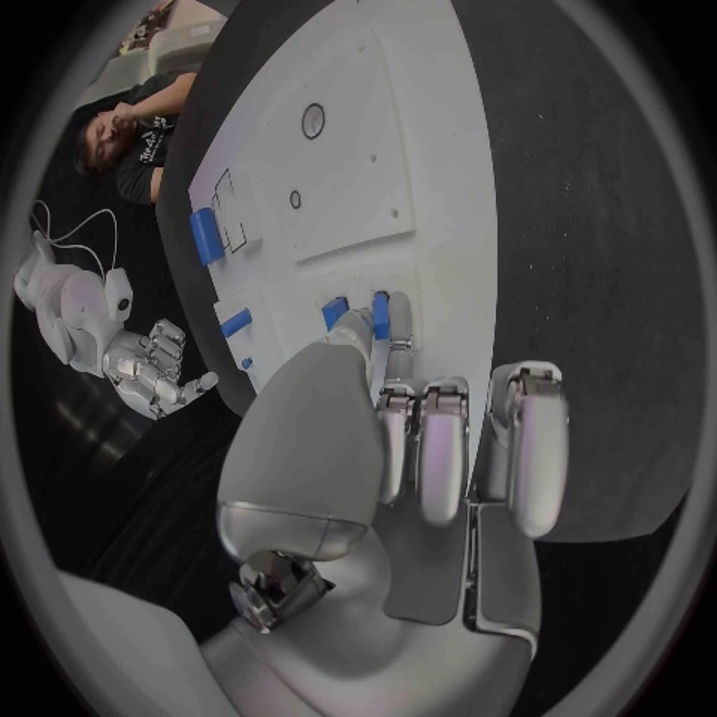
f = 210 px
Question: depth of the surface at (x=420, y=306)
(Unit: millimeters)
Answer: 134 mm

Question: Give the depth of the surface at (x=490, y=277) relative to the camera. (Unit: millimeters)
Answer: 104 mm

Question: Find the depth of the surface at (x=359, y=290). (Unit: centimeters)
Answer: 14.4 cm

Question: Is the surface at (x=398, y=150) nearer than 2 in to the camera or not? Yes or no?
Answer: No

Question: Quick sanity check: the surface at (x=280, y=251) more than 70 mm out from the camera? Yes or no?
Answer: Yes

